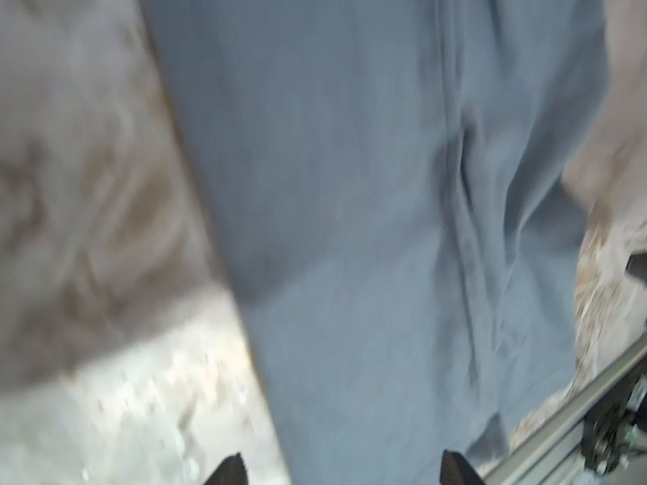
(1) Does the cloth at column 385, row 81 lie on the left-hand or right-hand side of the gripper? Tell me briefly.
Solution: For the cloth, it's right.
(2) From what the wrist cam shows, up or down to be dead-on the cloth? Tell me briefly.
Solution: Go up.
